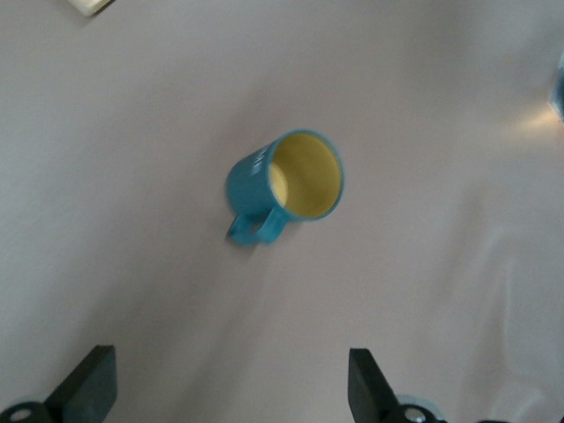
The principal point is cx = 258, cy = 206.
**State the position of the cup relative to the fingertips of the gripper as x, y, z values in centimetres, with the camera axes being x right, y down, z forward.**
4.3, -8.8, 24.6

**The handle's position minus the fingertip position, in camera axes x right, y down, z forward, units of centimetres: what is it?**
-0.2, -3.7, 21.8

